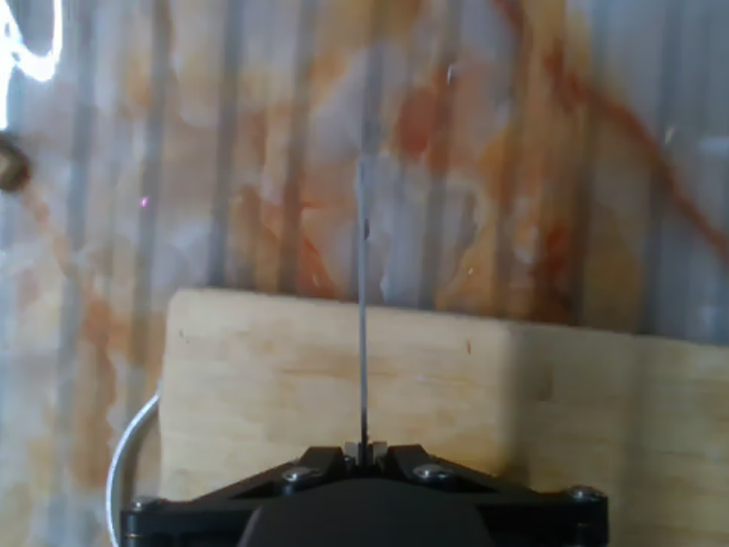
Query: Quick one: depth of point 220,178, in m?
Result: 0.382 m.
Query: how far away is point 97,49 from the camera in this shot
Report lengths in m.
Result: 0.383 m.
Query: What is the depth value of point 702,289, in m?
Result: 0.373 m.
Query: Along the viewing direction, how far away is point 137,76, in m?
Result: 0.382 m.
